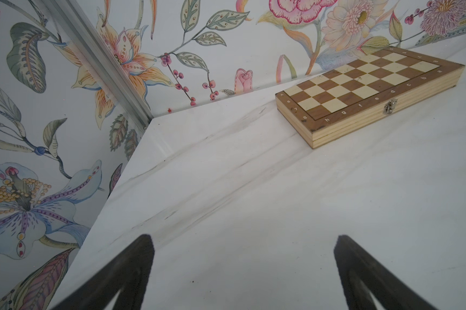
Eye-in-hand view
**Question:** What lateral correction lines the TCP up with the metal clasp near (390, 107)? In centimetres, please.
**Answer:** right: 19.5

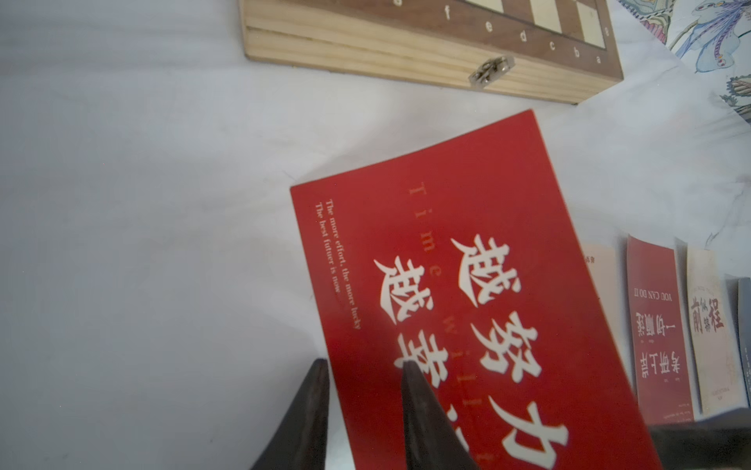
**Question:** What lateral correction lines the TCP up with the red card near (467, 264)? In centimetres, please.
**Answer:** right: 3.2

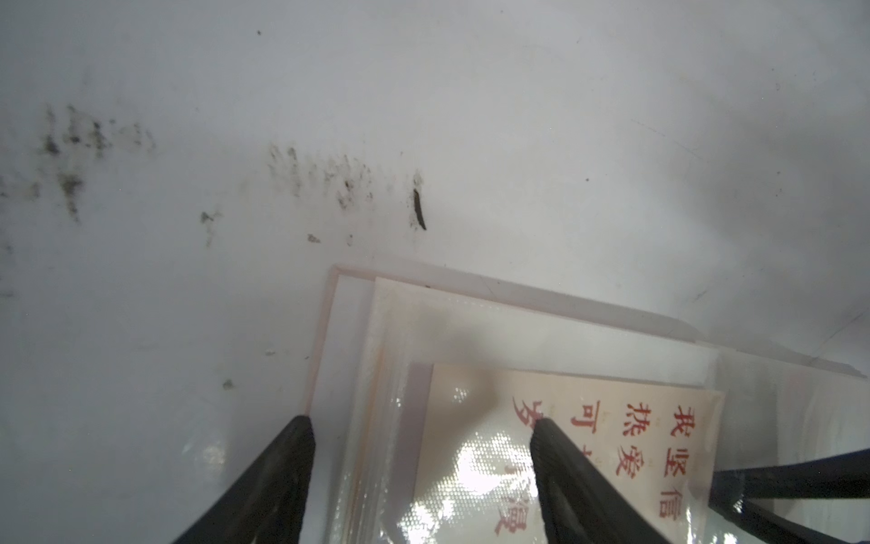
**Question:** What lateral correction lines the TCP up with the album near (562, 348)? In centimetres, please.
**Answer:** right: 5.3

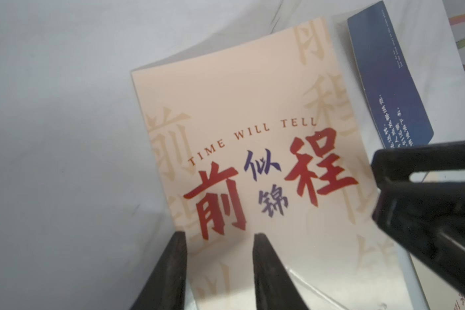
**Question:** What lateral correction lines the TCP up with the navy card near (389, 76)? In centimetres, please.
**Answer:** right: 15.4

